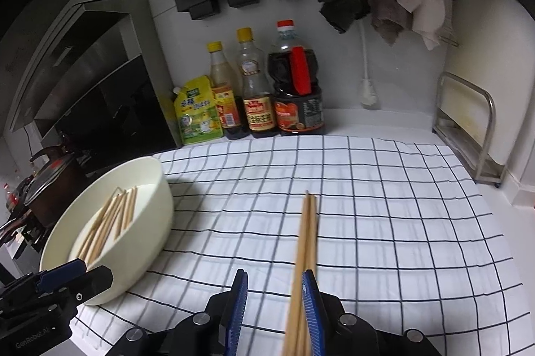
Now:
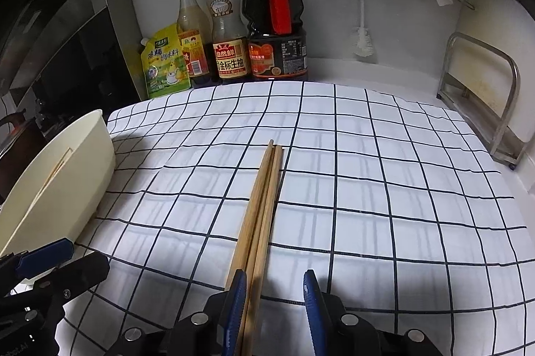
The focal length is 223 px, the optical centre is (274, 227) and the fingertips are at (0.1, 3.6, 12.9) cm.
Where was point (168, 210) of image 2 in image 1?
[236, 245]
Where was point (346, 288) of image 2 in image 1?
[367, 302]
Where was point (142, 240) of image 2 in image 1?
[217, 268]
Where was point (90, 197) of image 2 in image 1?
[162, 234]
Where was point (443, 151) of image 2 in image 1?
[434, 185]
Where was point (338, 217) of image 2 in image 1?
[359, 246]
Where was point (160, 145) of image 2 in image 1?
[213, 192]
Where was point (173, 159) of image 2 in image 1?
[229, 204]
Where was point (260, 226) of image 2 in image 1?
[309, 255]
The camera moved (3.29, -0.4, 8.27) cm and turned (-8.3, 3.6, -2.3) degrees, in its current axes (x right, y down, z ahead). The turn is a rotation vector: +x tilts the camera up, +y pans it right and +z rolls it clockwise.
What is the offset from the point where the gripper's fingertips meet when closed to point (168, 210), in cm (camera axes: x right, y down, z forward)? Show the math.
Same point in image 1: (236, 245)
Lens distortion: too large to triangulate
Depth by eye ≈ 18.8 cm
Right of the camera ≈ -9.7 cm
Down from the camera ≈ -1.5 cm
From the fingertips = (right, down, depth) - fingertips = (-9.7, -1.5, 18.8) - (0.1, 3.6, 12.9) = (-9.8, -5.1, 5.9) cm
Is that point where the fingertips would close? no
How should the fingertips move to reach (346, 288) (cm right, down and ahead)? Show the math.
Same point in image 1: (367, 302)
Lens distortion: too large to triangulate
Depth by eye ≈ 13.5 cm
Right of the camera ≈ 4.6 cm
Down from the camera ≈ 4.0 cm
From the fingertips = (right, down, depth) - fingertips = (4.6, 4.0, 13.5) - (0.1, 3.6, 12.9) = (4.5, 0.4, 0.6) cm
Is that point where the fingertips would close? maybe
